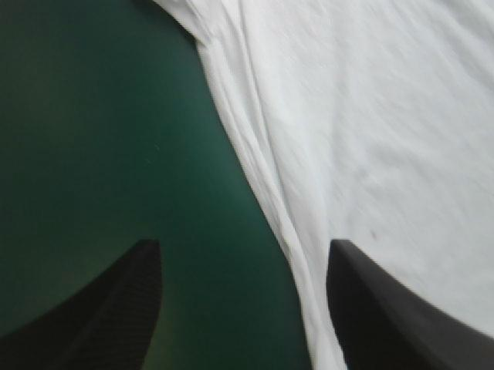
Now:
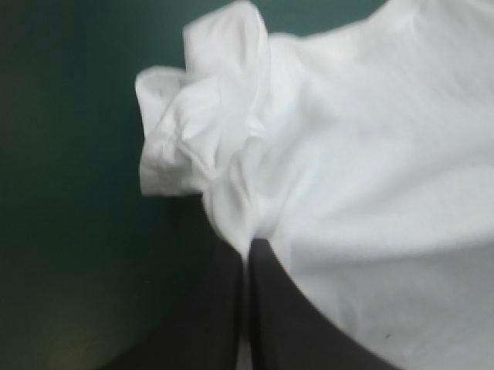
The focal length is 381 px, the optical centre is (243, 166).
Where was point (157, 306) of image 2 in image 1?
[168, 167]
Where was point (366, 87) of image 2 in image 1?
out of view
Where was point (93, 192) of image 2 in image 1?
[98, 68]
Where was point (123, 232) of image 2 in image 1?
[130, 103]
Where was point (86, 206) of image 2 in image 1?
[93, 82]
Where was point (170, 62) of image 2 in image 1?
out of view
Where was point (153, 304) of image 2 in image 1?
[164, 166]
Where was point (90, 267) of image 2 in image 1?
[103, 137]
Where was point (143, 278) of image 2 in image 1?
[152, 143]
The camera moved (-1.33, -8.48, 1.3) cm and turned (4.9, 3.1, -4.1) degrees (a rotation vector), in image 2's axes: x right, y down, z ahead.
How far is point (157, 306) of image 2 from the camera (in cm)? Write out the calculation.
Match in image 1: (168, 167)
Lens distortion: small
With the camera's turn undone = (168, 167) rotated by (-4.9, -3.1, 4.1) degrees = (145, 194)
Shift in y = 194 - 306 = -112 px
Pixels from centre = 194 - 166 = 28 px
Depth = (focal length * move down - pixels from centre * move ahead) / shift = (381 * (-8.48) - 28 * 1.3) / (-112) = (-3230.88 - 36.4) / (-112) = -3267.28 / (-112) = 29.2 cm
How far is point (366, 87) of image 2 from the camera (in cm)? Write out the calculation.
Match in image 1: out of view, so can't triangulate
Depth by eye ~ 30.5 cm
